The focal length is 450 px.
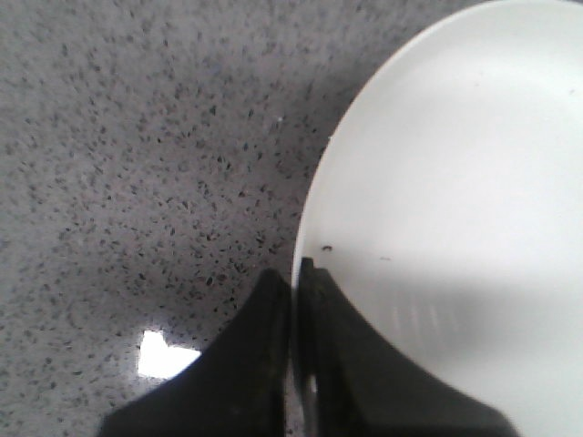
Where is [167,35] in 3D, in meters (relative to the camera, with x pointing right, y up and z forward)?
(-0.054, 0.070, 0.193)

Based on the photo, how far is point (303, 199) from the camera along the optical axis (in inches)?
7.34

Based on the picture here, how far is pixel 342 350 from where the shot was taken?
0.253ft

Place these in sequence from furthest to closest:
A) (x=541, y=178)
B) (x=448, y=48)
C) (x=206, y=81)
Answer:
(x=206, y=81)
(x=541, y=178)
(x=448, y=48)

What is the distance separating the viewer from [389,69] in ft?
0.467

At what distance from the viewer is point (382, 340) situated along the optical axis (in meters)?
0.083

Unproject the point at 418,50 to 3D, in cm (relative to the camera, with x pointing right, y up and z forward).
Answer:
(4.0, 4.7, 14.2)

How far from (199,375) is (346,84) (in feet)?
0.488

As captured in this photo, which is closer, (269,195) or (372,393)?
(372,393)

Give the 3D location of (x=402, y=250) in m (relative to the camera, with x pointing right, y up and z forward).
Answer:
(0.039, -0.019, 0.158)

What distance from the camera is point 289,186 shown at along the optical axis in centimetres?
18.7

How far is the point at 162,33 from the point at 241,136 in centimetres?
5.6

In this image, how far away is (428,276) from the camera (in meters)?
0.162

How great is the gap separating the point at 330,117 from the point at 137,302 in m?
0.110

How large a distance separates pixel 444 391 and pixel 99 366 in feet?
0.506

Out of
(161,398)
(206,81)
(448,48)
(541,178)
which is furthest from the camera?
(206,81)

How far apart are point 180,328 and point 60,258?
5.7 cm

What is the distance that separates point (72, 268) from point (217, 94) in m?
0.093

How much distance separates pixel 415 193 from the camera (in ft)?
0.520

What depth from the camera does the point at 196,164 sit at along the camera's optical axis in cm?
18.8

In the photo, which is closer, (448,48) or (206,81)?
(448,48)

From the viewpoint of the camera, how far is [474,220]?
165mm
